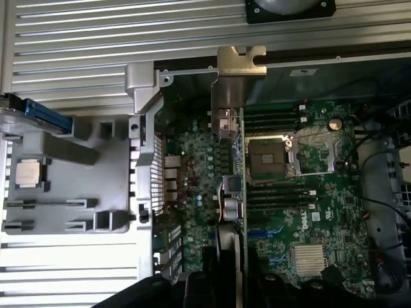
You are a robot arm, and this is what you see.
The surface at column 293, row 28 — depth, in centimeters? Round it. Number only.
46
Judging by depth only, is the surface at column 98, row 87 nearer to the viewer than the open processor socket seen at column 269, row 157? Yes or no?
no
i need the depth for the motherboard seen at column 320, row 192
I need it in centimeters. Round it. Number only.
40
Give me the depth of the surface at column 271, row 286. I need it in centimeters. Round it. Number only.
9
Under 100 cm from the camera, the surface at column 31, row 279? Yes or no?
yes
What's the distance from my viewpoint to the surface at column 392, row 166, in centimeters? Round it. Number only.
40
